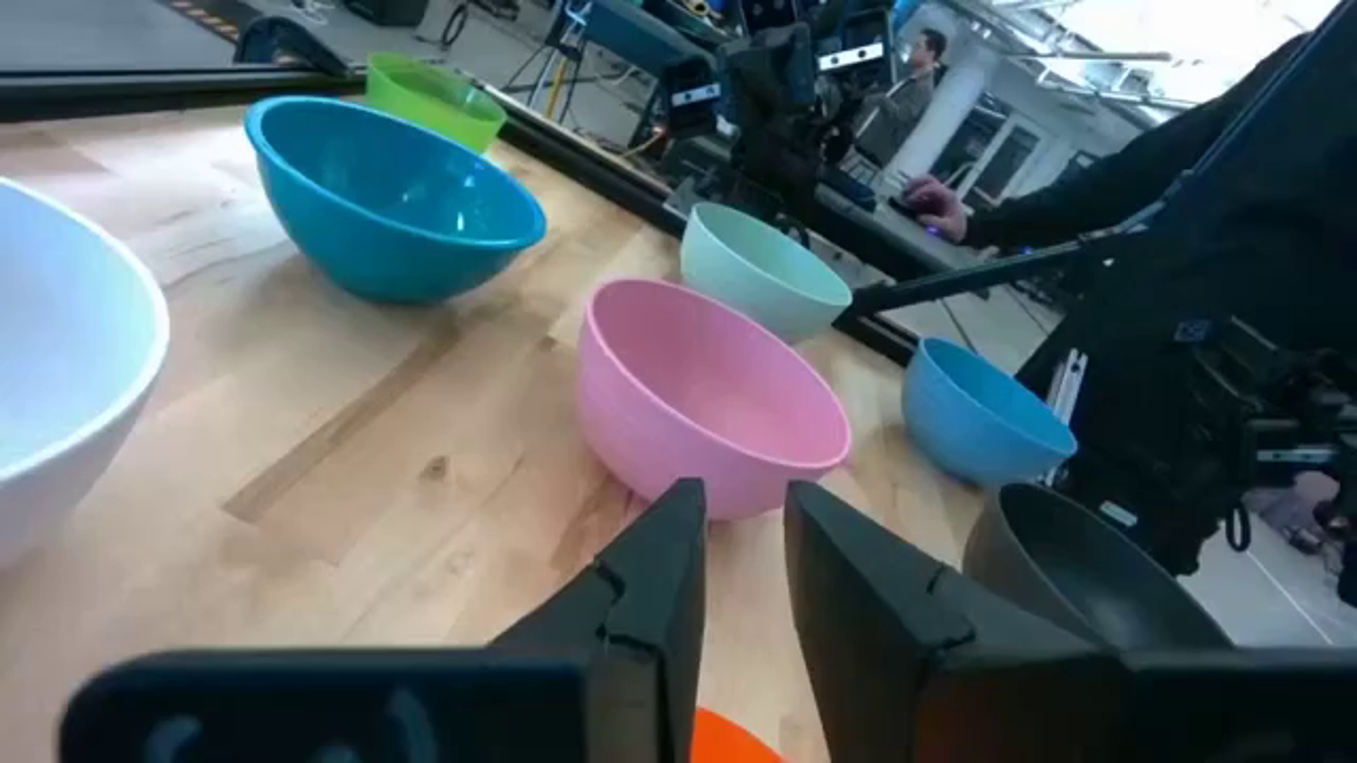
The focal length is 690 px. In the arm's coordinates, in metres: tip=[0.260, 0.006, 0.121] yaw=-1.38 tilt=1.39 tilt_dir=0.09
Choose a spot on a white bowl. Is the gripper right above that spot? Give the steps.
White bowl: at (81, 299)
Going straight down, the gripper lands: below the image
Error right in the image ≈ -0.154 m
Error up in the image ≈ 0.087 m
Image right, in the arm's axes = (cos(yaw), sin(yaw)) = (cos(-1.38), sin(-1.38)) = (0.190, -0.982)
Image up, in the arm's axes = (-sin(yaw), cos(yaw)) = (0.982, 0.190)
Move = error right · image right + error up · image up = -0.154 · (0.190, -0.982) + 0.087 · (0.982, 0.190) = (0.056, 0.168) m
Goal = tip + move = (0.260, 0.006) + (0.056, 0.168) = (0.316, 0.174) m
Distance to move = √(0.056² + 0.168²) = 0.177 m
Lined up (within 0.02 m)? 0.177 ≥ 0.02, so no
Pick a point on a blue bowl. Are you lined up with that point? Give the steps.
Blue bowl: at (389, 236)
Going straight down, the gripper lands: below the image
Error right in the image ≈ -0.112 m
Error up in the image ≈ 0.207 m
Image right, in the arm's axes = (cos(yaw), sin(yaw)) = (cos(-1.38), sin(-1.38)) = (0.190, -0.982)
Image up, in the arm's axes = (-sin(yaw), cos(yaw)) = (0.982, 0.190)
Move = error right · image right + error up · image up = -0.112 · (0.190, -0.982) + 0.207 · (0.982, 0.190) = (0.182, 0.149) m
Goal = tip + move = (0.260, 0.006) + (0.182, 0.149) = (0.442, 0.155) m
Distance to move = √(0.182² + 0.149²) = 0.235 m
Lined up (within 0.02 m)? 0.235 ≥ 0.02, so no
